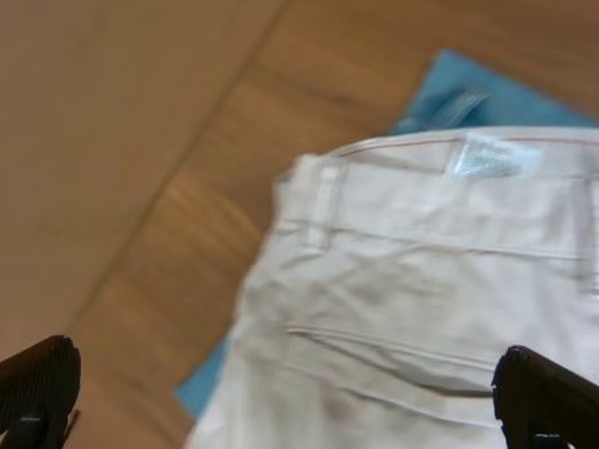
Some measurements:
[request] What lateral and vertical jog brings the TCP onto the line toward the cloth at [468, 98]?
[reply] right: 0.129 meters; up: 0.003 meters
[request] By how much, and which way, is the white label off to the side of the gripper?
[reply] right: 0.103 meters
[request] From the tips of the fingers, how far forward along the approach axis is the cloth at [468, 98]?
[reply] around 0.250 meters
